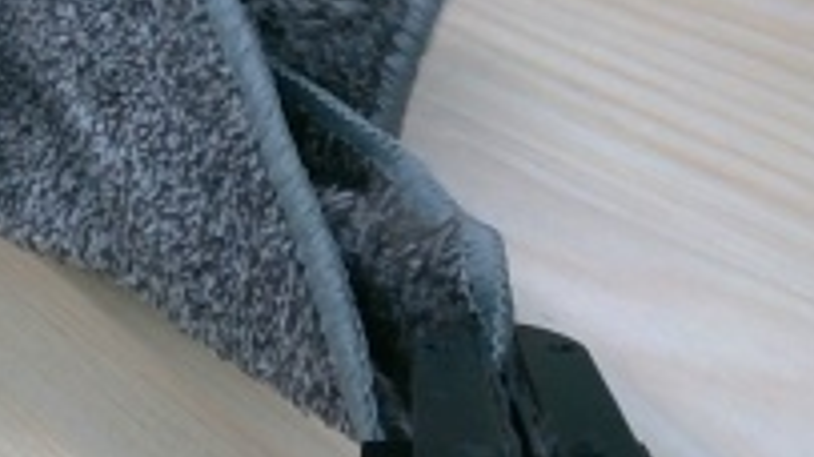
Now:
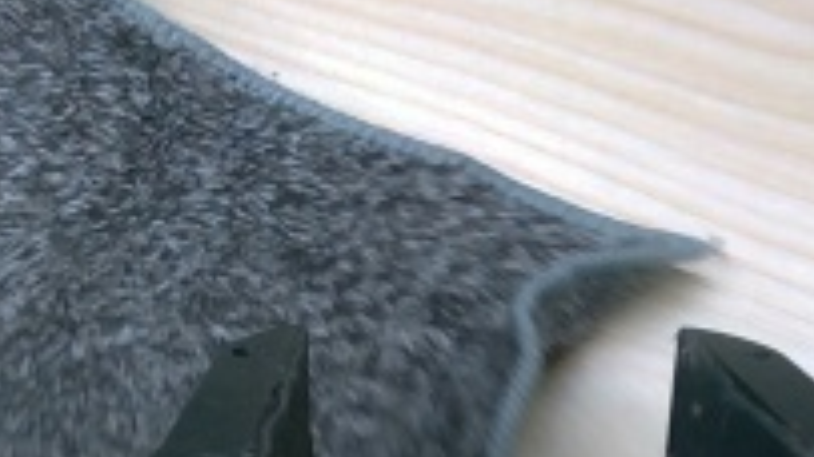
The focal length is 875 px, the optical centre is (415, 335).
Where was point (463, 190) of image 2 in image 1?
moved
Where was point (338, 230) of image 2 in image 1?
moved
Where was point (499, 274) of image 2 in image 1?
moved
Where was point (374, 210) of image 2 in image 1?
moved
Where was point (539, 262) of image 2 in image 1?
moved
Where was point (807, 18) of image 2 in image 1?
out of view
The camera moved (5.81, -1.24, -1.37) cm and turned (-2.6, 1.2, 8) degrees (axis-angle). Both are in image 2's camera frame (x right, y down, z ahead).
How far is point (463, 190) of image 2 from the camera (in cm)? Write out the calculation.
Same point in image 1: it moved, so can't triangulate
Depth ≈ 19.1 cm
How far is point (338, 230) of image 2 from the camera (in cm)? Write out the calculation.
Same point in image 1: it moved, so can't triangulate
Depth ≈ 19.2 cm
